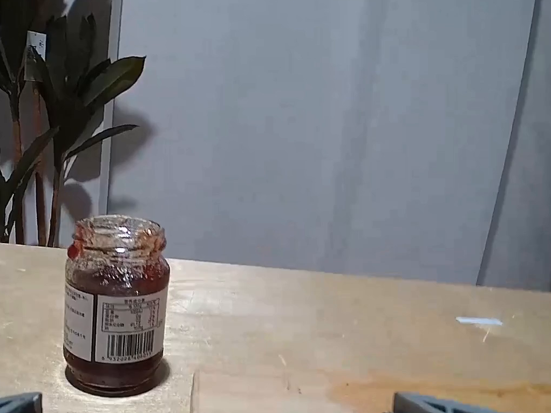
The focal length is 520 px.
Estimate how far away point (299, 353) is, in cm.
36.6
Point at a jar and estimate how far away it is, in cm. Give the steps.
Position in the image: (115, 266)
Edges: (111, 395), (120, 215)
Span in pixels = sqrt((120 - 111)^2 + (395 - 215)^2) = 180 px
Real span ≈ 10.0 cm
Depth = focal length * real span / span in pixels = 520 * 10.0 / 180 = 28.9 cm
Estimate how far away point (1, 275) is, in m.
0.44
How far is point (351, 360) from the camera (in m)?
0.36
